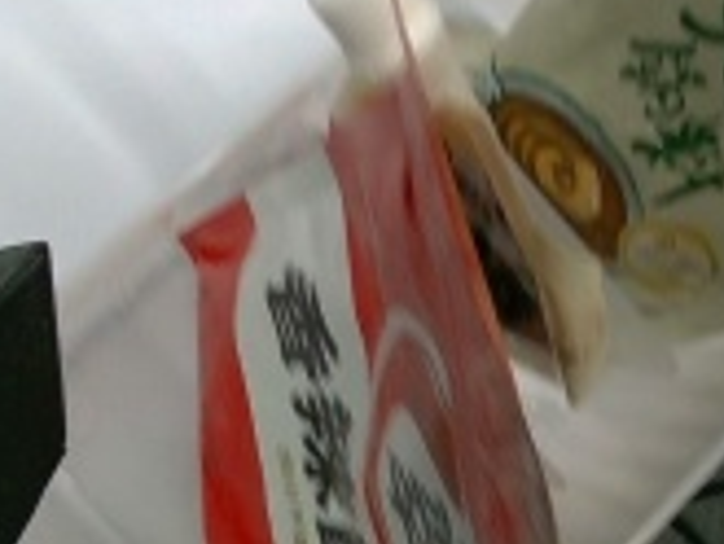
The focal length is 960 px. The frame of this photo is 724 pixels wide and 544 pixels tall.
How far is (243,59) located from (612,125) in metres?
0.123

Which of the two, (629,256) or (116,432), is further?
(116,432)

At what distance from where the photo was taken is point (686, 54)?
0.247 m

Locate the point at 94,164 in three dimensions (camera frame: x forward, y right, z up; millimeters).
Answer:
(303, -86, 35)

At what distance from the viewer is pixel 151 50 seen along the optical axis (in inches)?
12.13

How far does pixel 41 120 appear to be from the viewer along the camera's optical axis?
0.985 feet

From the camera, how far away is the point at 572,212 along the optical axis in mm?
287

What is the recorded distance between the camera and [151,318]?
1.000 feet

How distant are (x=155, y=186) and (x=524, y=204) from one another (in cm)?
16.6

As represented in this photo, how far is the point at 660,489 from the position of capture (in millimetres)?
263

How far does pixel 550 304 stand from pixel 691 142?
4.03 inches

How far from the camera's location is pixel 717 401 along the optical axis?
10.62 inches

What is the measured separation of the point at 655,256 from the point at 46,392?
21.5cm

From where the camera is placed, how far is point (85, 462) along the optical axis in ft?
0.982

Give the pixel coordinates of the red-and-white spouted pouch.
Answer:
(383, 497)

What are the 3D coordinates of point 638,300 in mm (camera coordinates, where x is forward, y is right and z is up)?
(288, 83, -8)
